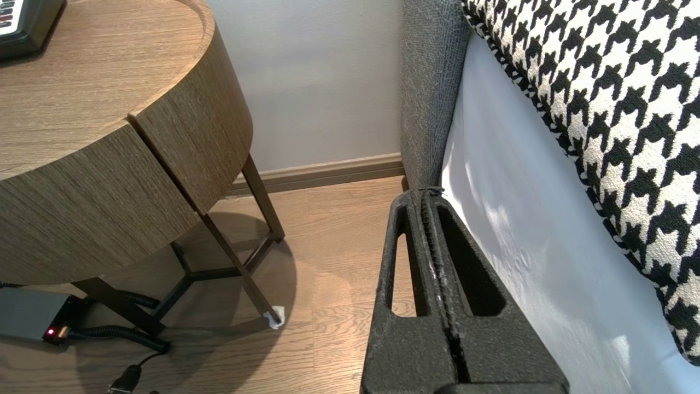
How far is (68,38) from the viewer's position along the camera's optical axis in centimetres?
44.8

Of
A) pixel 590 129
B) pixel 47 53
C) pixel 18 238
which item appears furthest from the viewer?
pixel 47 53

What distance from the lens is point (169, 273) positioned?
86.9 cm

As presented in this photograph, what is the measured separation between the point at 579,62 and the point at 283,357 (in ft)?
2.394

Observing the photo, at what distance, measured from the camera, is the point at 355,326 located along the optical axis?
2.550 feet

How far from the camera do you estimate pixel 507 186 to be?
386 millimetres

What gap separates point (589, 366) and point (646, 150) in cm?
20.8

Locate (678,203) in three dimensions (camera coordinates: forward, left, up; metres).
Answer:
(0.191, -0.178, -0.002)

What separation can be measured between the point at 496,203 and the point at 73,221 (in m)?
0.448

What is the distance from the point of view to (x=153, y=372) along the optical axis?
741 mm

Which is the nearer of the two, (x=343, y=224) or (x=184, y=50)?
(x=184, y=50)

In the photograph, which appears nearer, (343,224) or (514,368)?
(514,368)

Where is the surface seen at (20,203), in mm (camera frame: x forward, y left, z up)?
(299, 286, -4)

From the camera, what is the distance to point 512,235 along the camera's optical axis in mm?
397

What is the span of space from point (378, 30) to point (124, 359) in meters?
0.875

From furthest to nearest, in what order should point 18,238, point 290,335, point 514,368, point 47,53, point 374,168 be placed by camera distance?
point 374,168, point 290,335, point 47,53, point 18,238, point 514,368

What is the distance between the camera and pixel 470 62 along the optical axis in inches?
15.74

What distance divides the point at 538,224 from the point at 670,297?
14.5 cm

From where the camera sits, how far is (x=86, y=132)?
0.314 metres

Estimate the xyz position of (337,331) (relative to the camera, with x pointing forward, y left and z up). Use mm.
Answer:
(773, 35, -291)

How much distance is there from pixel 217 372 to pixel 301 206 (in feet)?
1.544

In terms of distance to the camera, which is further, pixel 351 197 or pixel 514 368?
pixel 351 197

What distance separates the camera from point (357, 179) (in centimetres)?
105.0
